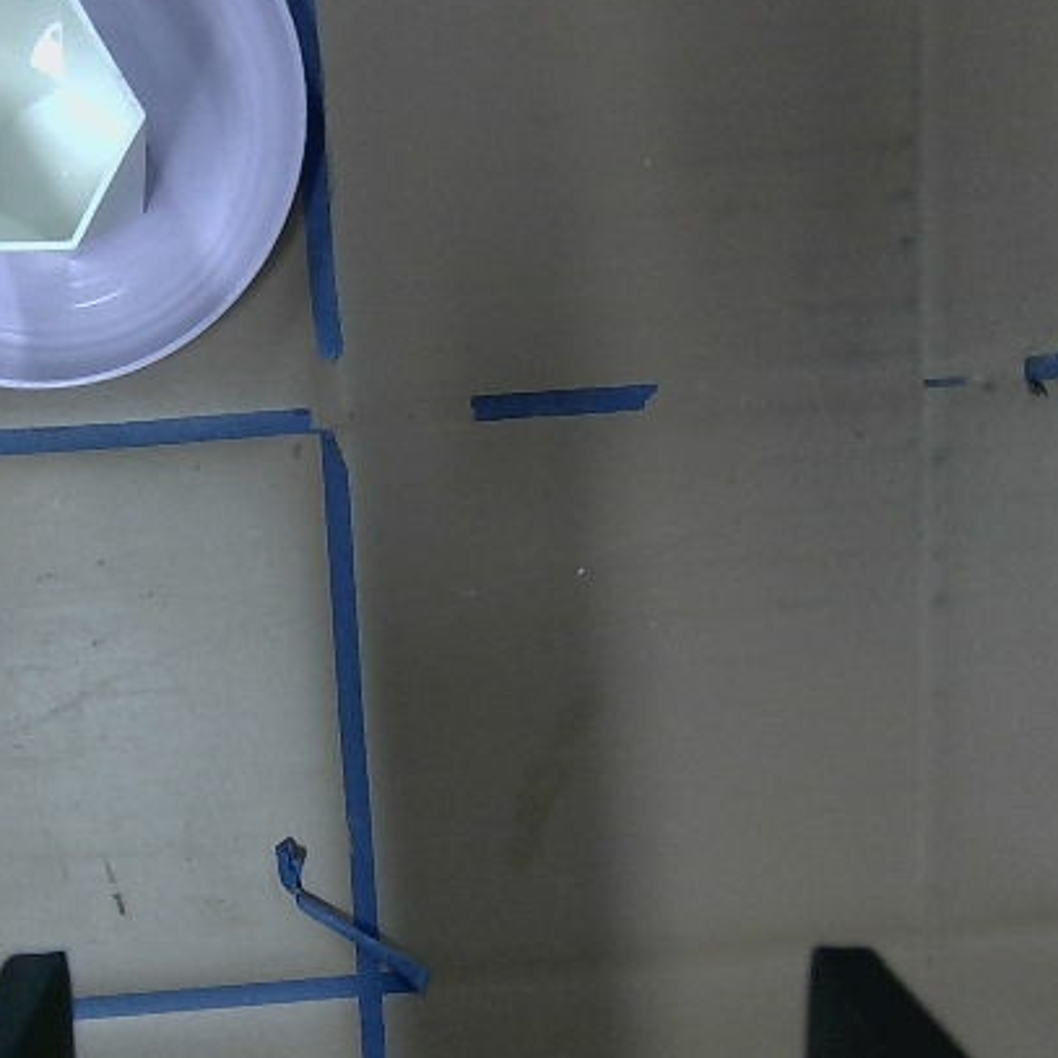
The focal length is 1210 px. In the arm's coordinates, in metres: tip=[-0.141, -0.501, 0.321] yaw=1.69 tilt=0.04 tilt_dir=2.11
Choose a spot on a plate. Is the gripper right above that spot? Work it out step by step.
Plate: pixel (196, 243)
Where the gripper would land: (357, 594)
Gap right in the picture ≈ -0.059 m
Gap up in the picture ≈ 0.140 m
Picture right, in the arm's axes = (cos(yaw), sin(yaw)) = (cos(1.69), sin(1.69)) = (-0.119, 0.993)
Picture up, in the arm's axes = (-sin(yaw), cos(yaw)) = (-0.993, -0.119)
Move = gap right × picture right + gap up × picture up = -0.059 × (-0.119, 0.993) + 0.140 × (-0.993, -0.119) = (-0.132, -0.075) m
Target = tip + move = (-0.141, -0.501) + (-0.132, -0.075) = (-0.273, -0.576) m
Distance to move = √((-0.132)² + (-0.075)²) = 0.152 m
Lined up (within 0.02 m)? 0.152 ≥ 0.02, so no
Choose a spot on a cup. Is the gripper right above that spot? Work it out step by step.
Cup: pixel (1, 113)
Where the gripper would land: (357, 594)
Gap right in the picture ≈ -0.129 m
Gap up in the picture ≈ 0.188 m
Picture right, in the arm's axes = (cos(yaw), sin(yaw)) = (cos(1.69), sin(1.69)) = (-0.119, 0.993)
Picture up, in the arm's axes = (-sin(yaw), cos(yaw)) = (-0.993, -0.119)
Move = gap right × picture right + gap up × picture up = -0.129 × (-0.119, 0.993) + 0.188 × (-0.993, -0.119) = (-0.171, -0.150) m
Target = tip + move = (-0.141, -0.501) + (-0.171, -0.150) = (-0.312, -0.651) m
Distance to move = √((-0.171)² + (-0.150)²) = 0.227 m
Lined up (within 0.02 m)? 0.227 ≥ 0.02, so no
